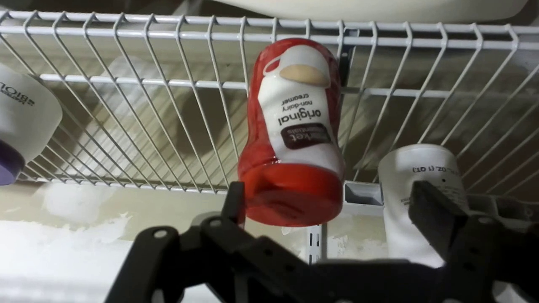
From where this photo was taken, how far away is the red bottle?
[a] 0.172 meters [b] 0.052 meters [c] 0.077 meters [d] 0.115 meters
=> a
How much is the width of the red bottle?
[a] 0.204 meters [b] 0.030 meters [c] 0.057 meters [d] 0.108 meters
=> c
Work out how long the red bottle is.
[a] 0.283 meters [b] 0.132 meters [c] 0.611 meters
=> b
